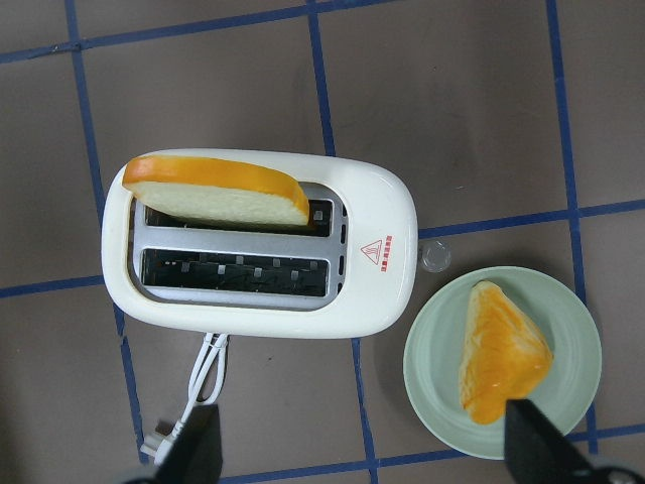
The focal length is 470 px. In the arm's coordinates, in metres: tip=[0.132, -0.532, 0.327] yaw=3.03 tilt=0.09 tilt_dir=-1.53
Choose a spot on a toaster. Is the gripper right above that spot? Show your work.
Toaster: at (333, 277)
Where the gripper would land: (346, 321)
Error right in the picture: about -0.008 m
Error up in the picture: about 0.029 m
Picture right, in the arm's axes = (cos(yaw), sin(yaw)) = (cos(3.03), sin(3.03)) = (-0.994, 0.111)
Picture up, in the arm's axes = (-sin(yaw), cos(yaw)) = (-0.111, -0.994)
Move = error right * picture right + error up * picture up = -0.008 * (-0.994, 0.111) + 0.029 * (-0.111, -0.994) = (0.005, -0.030) m
Goal = tip + move = (0.132, -0.532) + (0.005, -0.030) = (0.137, -0.562) m
Length of the move = sqrt(0.005^2 + (-0.030)^2) = 0.030 m
Lined up (within 0.02 m)? 0.030 >= 0.02, so no
